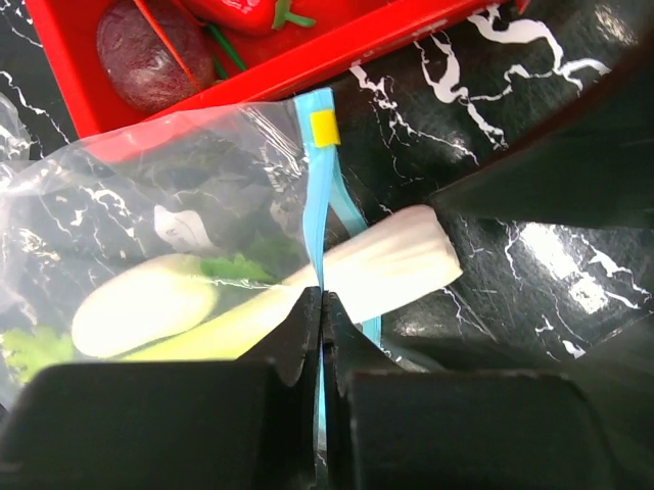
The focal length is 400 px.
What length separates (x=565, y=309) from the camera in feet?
0.80

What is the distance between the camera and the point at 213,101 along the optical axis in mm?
187

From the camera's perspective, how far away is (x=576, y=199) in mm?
134

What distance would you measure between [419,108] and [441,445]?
23.4 centimetres

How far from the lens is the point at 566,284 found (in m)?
0.24

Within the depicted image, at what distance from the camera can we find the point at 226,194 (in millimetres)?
249

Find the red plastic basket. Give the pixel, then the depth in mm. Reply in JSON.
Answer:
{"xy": [307, 71], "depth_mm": 175}

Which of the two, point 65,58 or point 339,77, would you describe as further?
point 339,77

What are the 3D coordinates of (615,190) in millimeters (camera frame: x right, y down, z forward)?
(89, -18, 123)

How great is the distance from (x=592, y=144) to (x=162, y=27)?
19.4 centimetres

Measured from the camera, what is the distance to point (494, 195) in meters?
0.15

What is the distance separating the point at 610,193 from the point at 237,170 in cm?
18.3

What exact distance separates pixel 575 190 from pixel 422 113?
12.8 cm

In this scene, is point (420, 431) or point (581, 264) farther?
point (581, 264)

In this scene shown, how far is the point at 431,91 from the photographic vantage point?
235 mm

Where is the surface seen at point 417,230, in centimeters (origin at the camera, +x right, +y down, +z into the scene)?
(4.7, -1.0, 21.1)

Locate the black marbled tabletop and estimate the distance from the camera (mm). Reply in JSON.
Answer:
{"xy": [511, 112], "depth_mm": 227}

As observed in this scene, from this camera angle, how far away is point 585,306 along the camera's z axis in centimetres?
23.9

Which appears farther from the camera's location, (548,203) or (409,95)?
(409,95)
